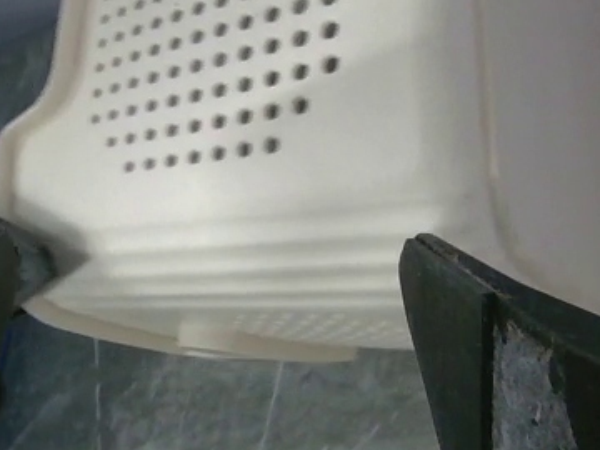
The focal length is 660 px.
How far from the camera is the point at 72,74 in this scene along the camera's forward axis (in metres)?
0.248

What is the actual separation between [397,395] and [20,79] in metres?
0.534

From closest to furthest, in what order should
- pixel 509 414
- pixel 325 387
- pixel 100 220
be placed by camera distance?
1. pixel 509 414
2. pixel 100 220
3. pixel 325 387

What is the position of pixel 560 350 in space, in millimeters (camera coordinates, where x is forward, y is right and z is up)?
(88, 33, -16)

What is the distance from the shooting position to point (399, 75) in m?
0.169

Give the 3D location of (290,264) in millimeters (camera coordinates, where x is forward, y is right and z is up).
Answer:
(189, -3, -11)

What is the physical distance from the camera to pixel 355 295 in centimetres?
18.8

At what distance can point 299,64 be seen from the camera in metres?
0.189

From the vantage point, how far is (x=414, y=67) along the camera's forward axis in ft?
0.547

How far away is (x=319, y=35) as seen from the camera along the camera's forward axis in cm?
18.6

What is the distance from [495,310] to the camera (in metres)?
0.107

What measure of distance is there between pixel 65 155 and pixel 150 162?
45 millimetres

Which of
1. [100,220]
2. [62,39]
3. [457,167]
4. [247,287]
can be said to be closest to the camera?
[457,167]

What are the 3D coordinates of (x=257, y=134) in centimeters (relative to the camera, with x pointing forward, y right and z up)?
(19.2, -1.3, 2.7)

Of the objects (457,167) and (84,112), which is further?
(84,112)

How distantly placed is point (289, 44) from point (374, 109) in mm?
37

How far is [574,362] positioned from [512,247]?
0.288ft

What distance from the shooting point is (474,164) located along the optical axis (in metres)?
0.163

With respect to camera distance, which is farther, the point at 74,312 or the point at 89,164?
the point at 74,312

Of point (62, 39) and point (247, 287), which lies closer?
point (247, 287)

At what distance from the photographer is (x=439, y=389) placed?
13.3 cm

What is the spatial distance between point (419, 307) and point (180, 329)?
138 mm

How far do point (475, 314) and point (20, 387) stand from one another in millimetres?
609
